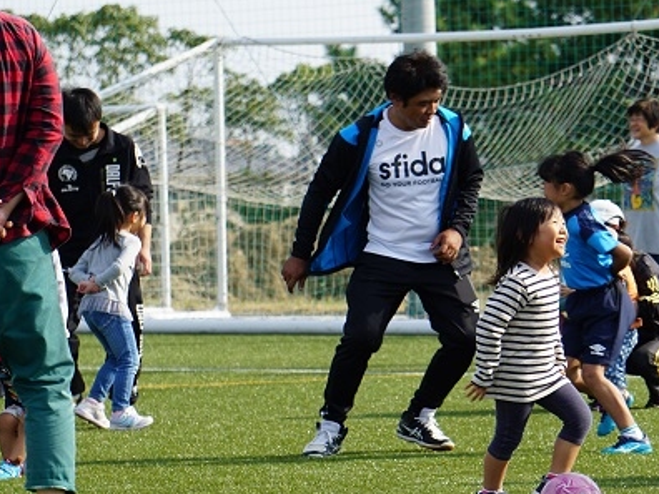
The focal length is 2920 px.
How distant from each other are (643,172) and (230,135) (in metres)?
21.6

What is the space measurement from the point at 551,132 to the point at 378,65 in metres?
4.42

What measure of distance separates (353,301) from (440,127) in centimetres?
91

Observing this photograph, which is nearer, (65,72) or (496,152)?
(496,152)

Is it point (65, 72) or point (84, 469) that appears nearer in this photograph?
point (84, 469)

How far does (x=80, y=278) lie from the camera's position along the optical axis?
50.0 feet

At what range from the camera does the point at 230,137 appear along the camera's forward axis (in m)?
35.7

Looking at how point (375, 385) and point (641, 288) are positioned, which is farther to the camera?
point (375, 385)

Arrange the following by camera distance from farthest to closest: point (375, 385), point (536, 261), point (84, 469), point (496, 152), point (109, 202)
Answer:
point (496, 152) → point (375, 385) → point (109, 202) → point (84, 469) → point (536, 261)

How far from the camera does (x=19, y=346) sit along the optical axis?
8.87m

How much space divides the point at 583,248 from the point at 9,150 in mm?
5479

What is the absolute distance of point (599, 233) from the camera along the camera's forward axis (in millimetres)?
13735

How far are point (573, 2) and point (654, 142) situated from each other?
1791 inches

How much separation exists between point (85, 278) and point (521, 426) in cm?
518

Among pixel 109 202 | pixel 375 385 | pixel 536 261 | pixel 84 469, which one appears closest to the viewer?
pixel 536 261

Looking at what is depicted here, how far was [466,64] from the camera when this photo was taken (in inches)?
2434

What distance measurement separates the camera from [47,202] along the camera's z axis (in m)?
9.11

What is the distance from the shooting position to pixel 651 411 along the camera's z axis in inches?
636

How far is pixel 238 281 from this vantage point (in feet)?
135

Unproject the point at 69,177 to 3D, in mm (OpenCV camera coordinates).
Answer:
(-1309, -351, 14727)

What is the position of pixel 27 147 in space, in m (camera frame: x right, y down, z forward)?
(-0.92, -0.30, 8.89)

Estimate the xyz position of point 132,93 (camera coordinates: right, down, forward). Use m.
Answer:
(-2.37, -1.84, 35.21)

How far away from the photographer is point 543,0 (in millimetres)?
64579
